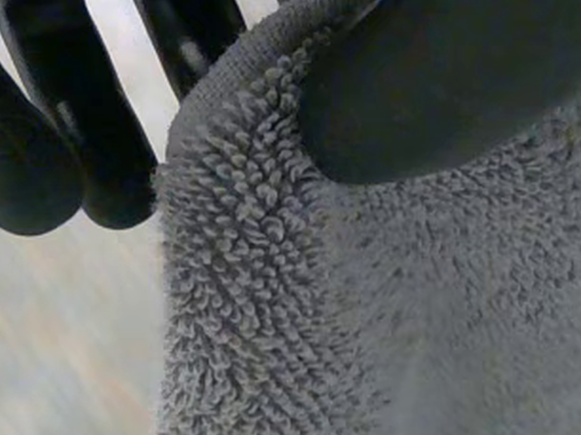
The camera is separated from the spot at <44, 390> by 59.9 cm.
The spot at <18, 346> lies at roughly 60.8 cm from the camera.
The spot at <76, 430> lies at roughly 59.0 cm from the camera.
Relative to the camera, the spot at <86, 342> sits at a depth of 60.7 cm.
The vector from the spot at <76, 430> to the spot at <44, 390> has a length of 4.3 cm.
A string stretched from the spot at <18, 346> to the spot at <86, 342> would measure 5.9 cm.
